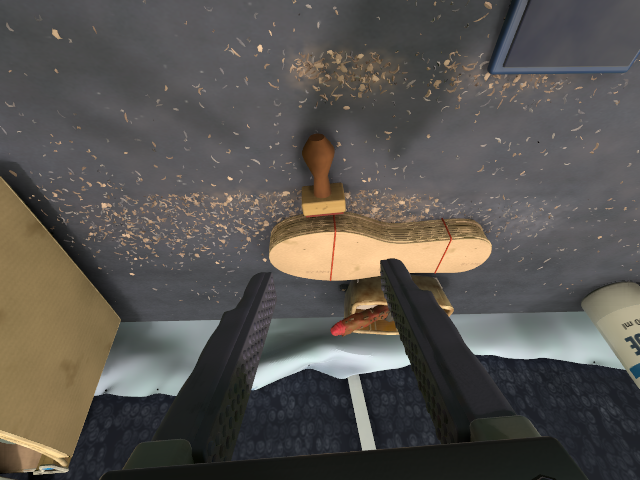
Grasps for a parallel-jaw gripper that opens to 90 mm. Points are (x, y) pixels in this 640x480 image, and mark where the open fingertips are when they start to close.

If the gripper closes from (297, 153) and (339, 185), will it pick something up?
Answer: No

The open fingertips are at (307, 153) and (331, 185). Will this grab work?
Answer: No

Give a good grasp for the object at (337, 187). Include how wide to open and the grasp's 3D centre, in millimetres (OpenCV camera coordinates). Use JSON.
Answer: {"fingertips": [[297, 172], [342, 168]], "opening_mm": 39, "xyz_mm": [0, -60, 271]}

